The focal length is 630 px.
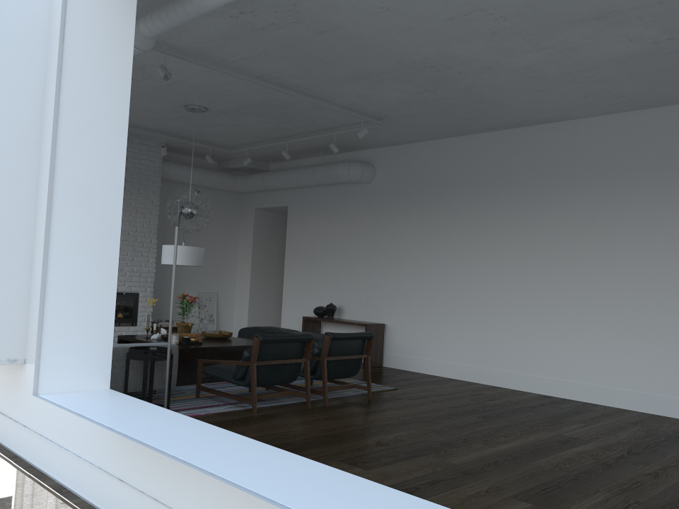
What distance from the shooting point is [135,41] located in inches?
173

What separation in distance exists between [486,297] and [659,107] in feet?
9.58

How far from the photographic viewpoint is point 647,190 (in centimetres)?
664

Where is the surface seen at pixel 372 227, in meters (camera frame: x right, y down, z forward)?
(0.49, -0.40, 9.40)

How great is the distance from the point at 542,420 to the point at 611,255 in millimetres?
2172

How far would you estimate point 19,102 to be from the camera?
3.92m

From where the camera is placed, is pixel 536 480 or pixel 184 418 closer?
pixel 184 418

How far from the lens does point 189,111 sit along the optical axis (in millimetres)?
7800

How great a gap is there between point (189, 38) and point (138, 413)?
3848 millimetres

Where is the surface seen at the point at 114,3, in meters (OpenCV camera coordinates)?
(-1.12, -1.25, 3.13)

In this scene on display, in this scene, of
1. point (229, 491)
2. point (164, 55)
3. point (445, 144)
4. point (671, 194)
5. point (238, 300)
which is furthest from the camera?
point (238, 300)

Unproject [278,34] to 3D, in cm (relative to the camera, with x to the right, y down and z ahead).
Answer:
(-51, -184, 527)

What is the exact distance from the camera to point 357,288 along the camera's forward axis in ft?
31.2

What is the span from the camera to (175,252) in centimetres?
474

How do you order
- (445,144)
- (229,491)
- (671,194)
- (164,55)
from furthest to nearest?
1. (445,144)
2. (671,194)
3. (164,55)
4. (229,491)

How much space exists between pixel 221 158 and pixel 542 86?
6273 millimetres

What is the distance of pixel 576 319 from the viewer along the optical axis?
7.09 m

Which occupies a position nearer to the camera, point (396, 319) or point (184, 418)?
point (184, 418)

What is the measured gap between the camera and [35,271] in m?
3.95

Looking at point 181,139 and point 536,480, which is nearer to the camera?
point 536,480

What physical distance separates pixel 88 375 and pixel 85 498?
27.2 inches

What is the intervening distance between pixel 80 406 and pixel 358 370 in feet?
13.1

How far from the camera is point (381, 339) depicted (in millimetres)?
8983
